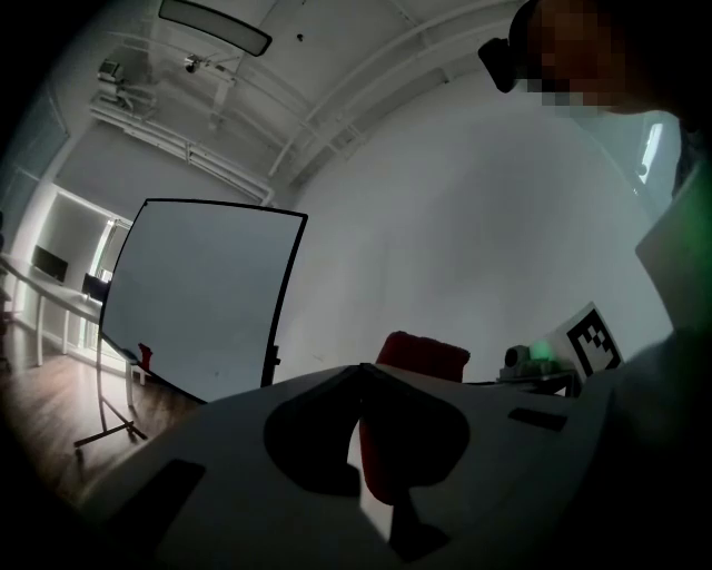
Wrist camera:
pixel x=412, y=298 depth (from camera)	64cm
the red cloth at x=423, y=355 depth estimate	12cm
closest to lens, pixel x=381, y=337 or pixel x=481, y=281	Pixel x=481, y=281
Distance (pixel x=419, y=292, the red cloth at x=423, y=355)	54cm
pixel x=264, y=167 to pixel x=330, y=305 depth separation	112cm
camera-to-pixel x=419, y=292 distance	62cm
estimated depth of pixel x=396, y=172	97cm
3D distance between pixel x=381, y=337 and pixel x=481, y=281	43cm
